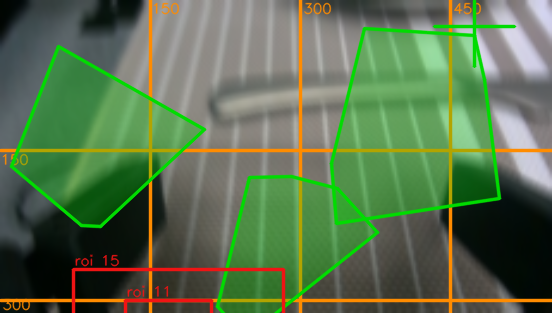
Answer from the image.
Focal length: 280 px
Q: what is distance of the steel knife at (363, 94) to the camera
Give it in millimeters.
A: 133mm
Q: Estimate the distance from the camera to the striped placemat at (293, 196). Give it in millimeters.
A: 111mm
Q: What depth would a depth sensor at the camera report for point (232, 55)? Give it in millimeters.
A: 151mm
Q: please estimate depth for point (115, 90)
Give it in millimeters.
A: 143mm
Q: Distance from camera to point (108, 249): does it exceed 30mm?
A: yes
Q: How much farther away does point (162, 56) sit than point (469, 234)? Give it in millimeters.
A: 75mm
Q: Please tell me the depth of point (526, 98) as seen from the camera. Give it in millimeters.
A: 127mm
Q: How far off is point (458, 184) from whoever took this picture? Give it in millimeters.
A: 81mm
